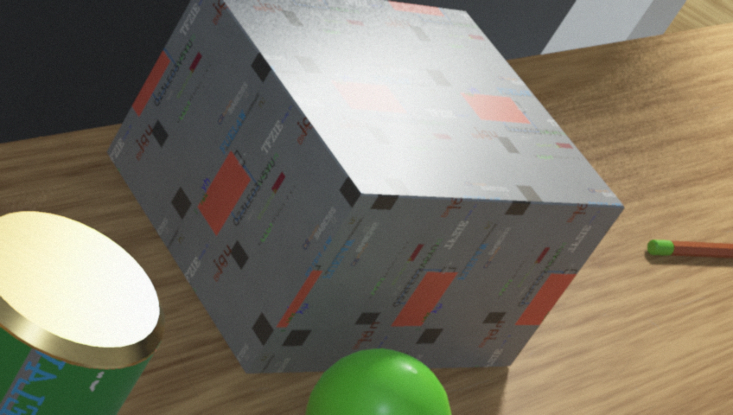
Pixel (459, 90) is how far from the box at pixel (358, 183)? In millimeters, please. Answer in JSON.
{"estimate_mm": 122}
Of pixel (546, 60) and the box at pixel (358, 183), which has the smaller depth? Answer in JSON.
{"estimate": "box at pixel (358, 183)"}
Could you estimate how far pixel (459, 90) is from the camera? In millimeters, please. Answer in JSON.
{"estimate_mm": 923}
